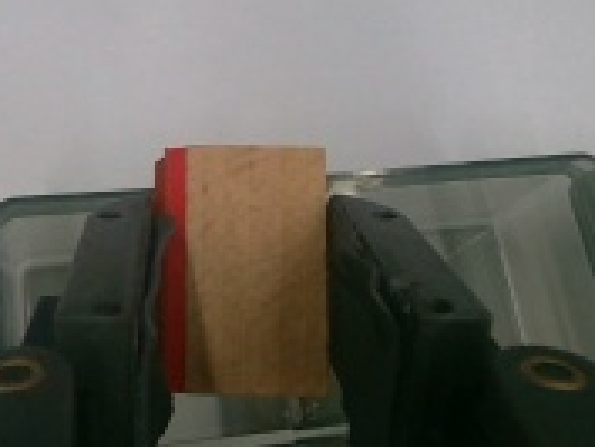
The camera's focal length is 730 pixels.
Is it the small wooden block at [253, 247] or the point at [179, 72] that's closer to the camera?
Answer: small wooden block at [253, 247]
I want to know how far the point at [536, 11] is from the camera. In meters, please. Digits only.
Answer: 0.234
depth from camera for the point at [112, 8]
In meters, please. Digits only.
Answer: 0.195
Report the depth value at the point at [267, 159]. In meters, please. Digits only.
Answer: 0.089
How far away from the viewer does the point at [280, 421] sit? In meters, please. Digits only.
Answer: 0.173
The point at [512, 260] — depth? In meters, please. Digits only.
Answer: 0.203
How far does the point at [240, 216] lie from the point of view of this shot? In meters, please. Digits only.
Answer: 0.088
